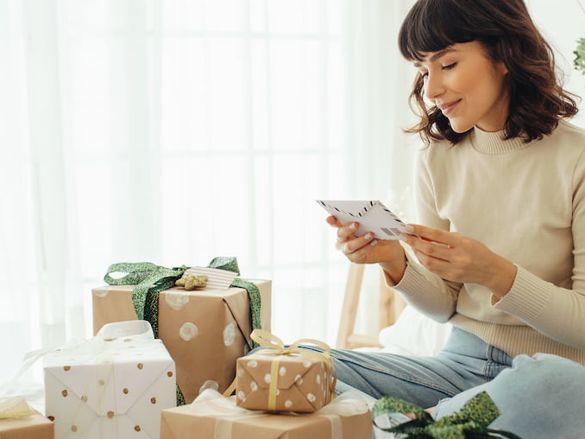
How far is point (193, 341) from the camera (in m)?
1.448
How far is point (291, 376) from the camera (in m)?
1.122
